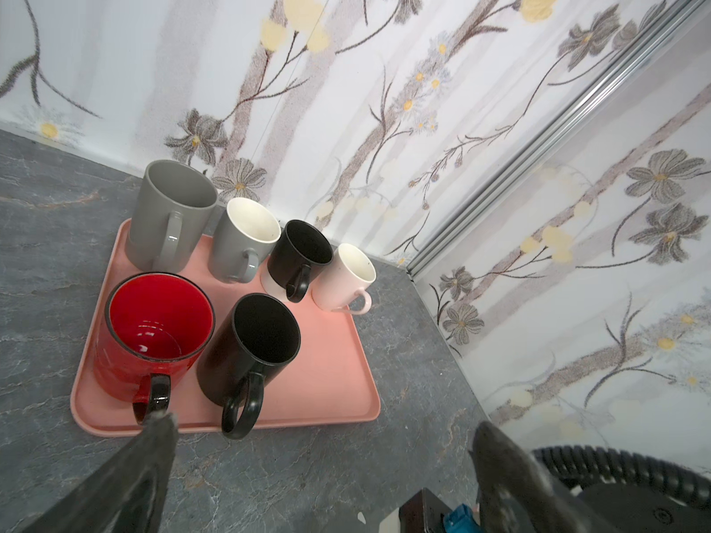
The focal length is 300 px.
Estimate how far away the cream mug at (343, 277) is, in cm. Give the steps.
Real span ≈ 11.1 cm
Endpoints: (338, 310), (349, 244)
Span in pixels = √((349 − 338)² + (310 − 244)²) = 67 px
Distance = focal length × real span ÷ span in pixels = 300 × 11.1 ÷ 67 = 49.7 cm
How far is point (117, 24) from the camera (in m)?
0.39
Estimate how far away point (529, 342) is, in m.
0.69
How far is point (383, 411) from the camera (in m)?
0.47
